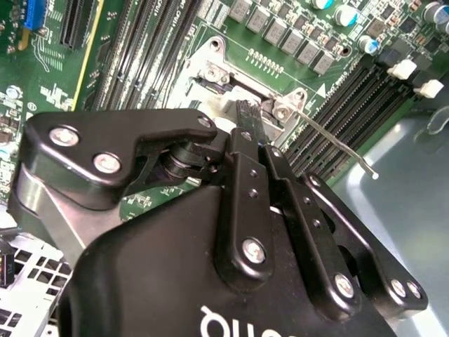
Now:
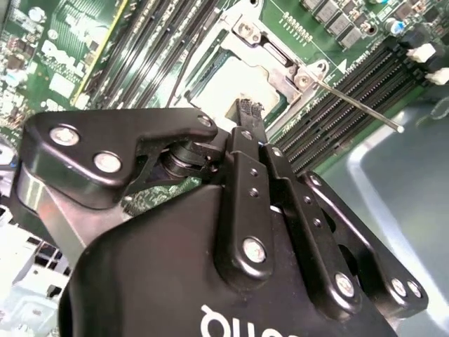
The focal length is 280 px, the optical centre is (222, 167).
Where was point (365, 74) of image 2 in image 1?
[347, 96]
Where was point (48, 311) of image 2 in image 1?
out of view
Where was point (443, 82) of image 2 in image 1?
[433, 95]
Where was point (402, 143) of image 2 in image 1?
[401, 160]
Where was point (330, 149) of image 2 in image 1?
[325, 173]
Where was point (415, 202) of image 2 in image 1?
[418, 232]
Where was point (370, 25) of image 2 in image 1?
[343, 47]
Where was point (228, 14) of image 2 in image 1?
[192, 61]
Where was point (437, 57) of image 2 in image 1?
[421, 71]
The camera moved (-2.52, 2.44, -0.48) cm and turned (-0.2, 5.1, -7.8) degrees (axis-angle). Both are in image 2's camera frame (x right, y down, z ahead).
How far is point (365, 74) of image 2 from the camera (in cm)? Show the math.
Same point in image 1: (347, 96)
Lens distortion: small
Without the rotation = (347, 96) rotated by (0.2, -5.1, 7.8) degrees = (326, 113)
Parallax in x = 326 - 365 = -39 px
Pixels from centre = 326 - 222 = 104 px
Depth = (focal length * move right - pixels from centre * move ahead) / parallax = (280 * (-2.52) - 104 * (-0.48)) / (-39) = (-705.6 - (-49.92)) / (-39) = -655.68 / (-39) = 16.8 cm
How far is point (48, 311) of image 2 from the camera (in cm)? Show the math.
Same point in image 1: out of view, so can't triangulate
Estimated depth ≈ 19.3 cm
